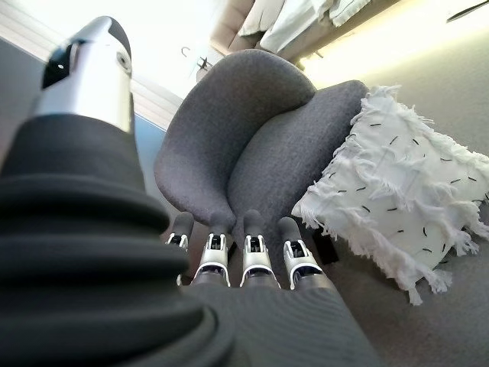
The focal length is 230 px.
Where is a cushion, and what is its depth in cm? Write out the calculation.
Location: (401, 202)
Edge pixels: (362, 256), (449, 137)
Apparent size = sqrt((449 - 362)^2 + (256 - 137)^2) = 147 px
True size ≈ 36.9 cm
Distance = focal length * true size / apparent size = 230 * 36.9 / 147 = 57.7 cm
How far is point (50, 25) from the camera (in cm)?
202.5
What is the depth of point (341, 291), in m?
0.84
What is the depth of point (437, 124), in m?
0.84
